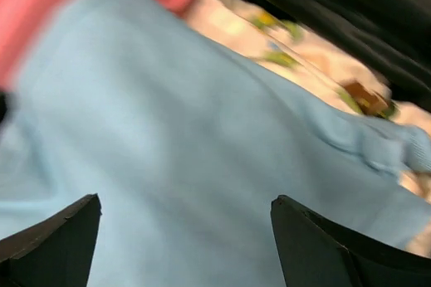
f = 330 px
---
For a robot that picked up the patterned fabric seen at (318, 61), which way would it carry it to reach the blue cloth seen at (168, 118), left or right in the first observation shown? Left
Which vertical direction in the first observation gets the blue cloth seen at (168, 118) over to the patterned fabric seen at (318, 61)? Up
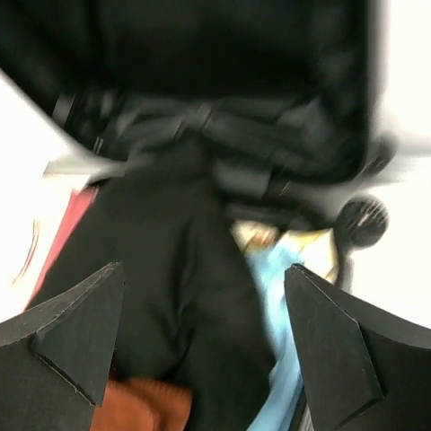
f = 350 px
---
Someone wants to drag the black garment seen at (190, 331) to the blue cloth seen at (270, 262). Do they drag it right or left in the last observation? Right
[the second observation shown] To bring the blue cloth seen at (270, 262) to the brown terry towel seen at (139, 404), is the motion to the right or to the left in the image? Left
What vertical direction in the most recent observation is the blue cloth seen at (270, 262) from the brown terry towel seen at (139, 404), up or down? Up
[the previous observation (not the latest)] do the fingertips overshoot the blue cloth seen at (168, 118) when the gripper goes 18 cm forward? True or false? True
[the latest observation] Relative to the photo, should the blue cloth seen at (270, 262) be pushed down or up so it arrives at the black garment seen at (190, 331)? Down
